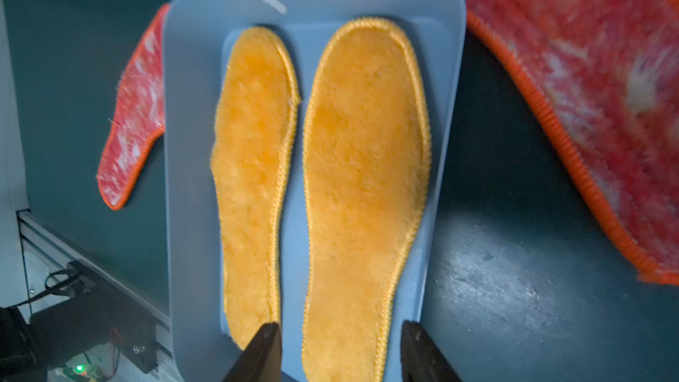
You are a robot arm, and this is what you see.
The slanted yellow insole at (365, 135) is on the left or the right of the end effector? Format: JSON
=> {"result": "right"}
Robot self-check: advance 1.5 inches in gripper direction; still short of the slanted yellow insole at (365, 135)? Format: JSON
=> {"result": true}
